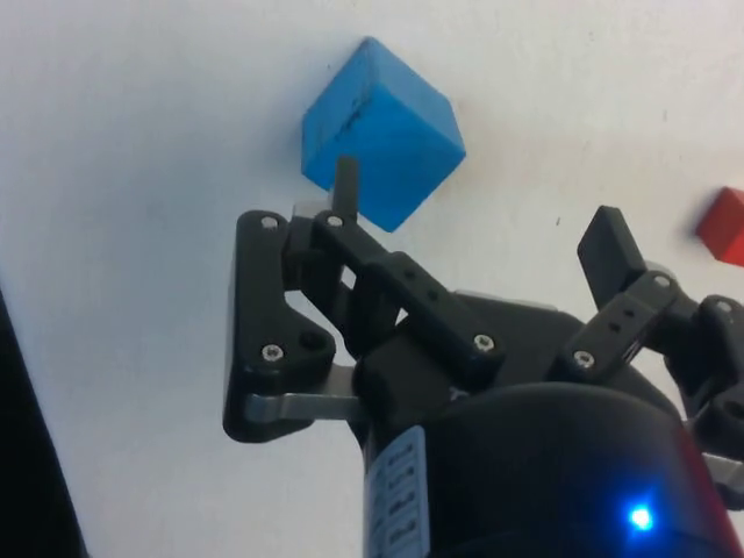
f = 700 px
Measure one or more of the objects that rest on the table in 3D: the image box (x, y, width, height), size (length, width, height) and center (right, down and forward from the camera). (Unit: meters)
1. blue block: [302, 38, 163, 193]; [0.051, 0.050, 0.053]; [0.004, -0.065, 0.307] m

